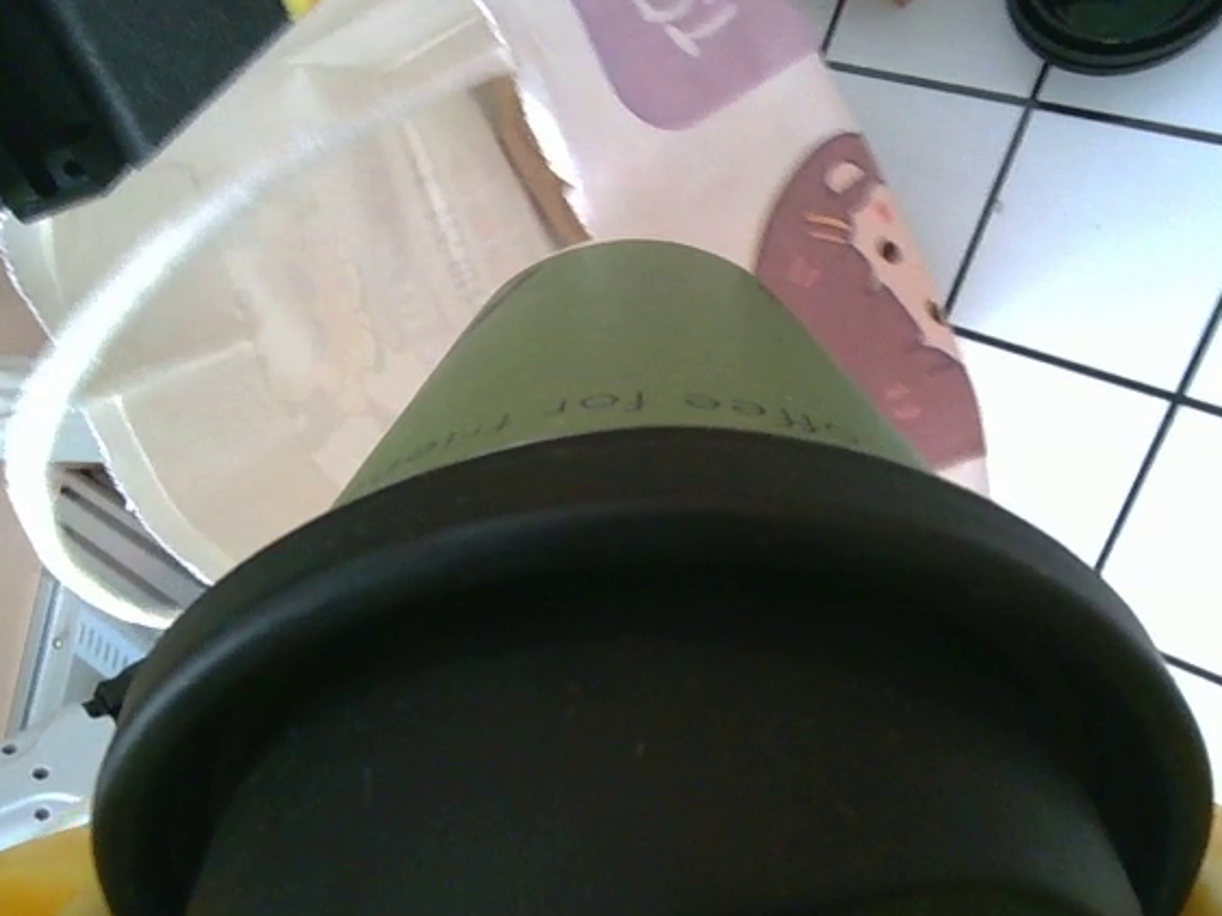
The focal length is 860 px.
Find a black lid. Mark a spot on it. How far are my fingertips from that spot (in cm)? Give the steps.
Where the fingertips would meet: pixel (654, 826), depth ≈ 9.3 cm
Black lid: pixel (576, 719), depth ≈ 5.4 cm
Ahead = object depth − fingertip depth = 5.4 − 9.3 = -3.9 cm
Right of the fingertips ≈ -0.6 cm
Down from the fingertips ≈ -2.1 cm
Straight-line distance = √(ahead² + right² + down²) = √((-3.9)² + (-0.6)² + (-2.1)²) = 4.5 cm
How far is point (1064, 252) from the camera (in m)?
0.364
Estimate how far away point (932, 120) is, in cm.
38.5
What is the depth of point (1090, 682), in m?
0.065
